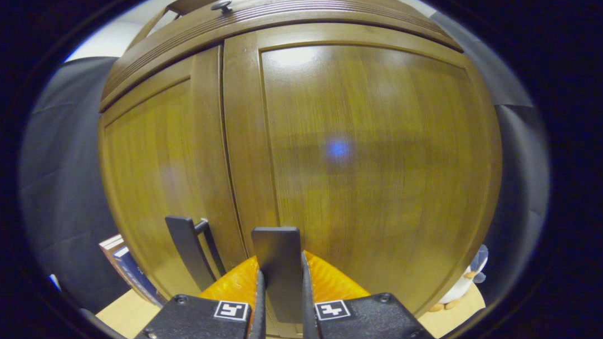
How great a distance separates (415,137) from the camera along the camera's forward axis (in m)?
0.124

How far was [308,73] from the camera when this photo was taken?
12.2 cm

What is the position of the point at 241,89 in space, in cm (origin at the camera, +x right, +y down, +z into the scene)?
(-4.7, -7.6, 12.6)

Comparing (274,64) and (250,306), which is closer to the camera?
(250,306)

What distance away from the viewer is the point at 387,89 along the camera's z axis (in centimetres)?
11.9

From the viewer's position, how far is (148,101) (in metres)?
0.133

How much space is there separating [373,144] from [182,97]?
178 millimetres

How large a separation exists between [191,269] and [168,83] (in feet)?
0.718

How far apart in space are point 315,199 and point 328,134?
5.7cm

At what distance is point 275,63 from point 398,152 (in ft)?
0.418

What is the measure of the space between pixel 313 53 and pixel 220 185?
0.493 ft

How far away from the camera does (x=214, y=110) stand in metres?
0.130

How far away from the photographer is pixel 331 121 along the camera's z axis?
0.418ft

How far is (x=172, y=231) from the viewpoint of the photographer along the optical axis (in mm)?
111

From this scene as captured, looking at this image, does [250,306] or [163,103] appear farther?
[163,103]

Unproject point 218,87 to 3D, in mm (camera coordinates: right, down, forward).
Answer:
(-68, -82, 126)

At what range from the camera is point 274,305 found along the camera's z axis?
11.3 centimetres

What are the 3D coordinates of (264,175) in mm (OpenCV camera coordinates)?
(-29, 5, 136)

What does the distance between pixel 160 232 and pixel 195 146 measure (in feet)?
0.469

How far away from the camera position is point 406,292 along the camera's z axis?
15.1cm

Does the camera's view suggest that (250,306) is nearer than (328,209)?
Yes
